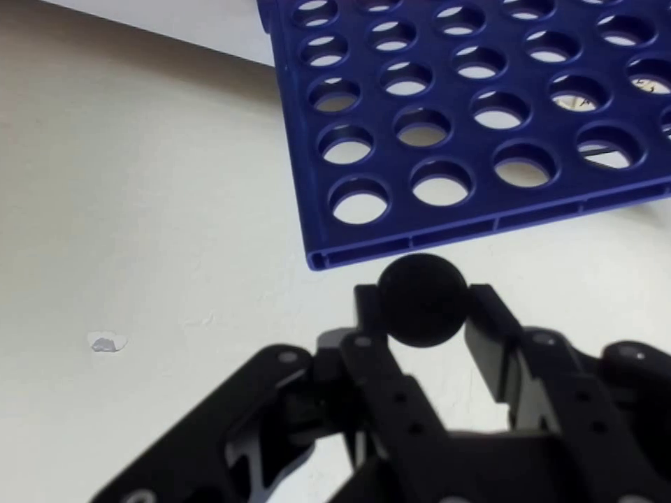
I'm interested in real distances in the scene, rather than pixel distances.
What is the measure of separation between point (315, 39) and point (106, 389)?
0.770 feet

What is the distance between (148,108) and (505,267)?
0.384 m

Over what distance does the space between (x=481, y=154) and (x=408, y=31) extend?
91mm

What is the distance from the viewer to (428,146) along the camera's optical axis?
225 millimetres

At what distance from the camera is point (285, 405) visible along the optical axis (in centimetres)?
11.0

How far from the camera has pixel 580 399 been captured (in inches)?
3.78

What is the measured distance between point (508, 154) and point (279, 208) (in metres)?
0.238

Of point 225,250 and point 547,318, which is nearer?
point 225,250

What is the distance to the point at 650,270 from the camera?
700 millimetres

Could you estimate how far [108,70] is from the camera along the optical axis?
401 millimetres

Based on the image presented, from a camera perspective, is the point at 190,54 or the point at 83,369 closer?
the point at 83,369

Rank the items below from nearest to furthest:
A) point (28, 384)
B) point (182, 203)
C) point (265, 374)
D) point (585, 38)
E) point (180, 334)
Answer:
1. point (265, 374)
2. point (585, 38)
3. point (28, 384)
4. point (180, 334)
5. point (182, 203)

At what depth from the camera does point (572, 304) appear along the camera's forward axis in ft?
1.911

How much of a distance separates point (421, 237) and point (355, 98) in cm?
8.6

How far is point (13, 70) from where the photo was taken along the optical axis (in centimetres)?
36.2

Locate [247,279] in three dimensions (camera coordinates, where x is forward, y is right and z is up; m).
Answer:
(0.387, -0.066, -0.021)

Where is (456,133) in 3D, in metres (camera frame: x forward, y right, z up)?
(0.227, 0.054, 0.052)

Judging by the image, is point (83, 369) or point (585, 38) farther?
point (83, 369)

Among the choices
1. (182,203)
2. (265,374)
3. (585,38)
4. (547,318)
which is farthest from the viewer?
(547,318)

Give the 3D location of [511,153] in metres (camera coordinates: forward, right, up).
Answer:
(0.225, 0.077, 0.043)

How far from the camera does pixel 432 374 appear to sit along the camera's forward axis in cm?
42.1

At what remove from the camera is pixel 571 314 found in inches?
22.54

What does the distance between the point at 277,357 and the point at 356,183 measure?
12.2 cm
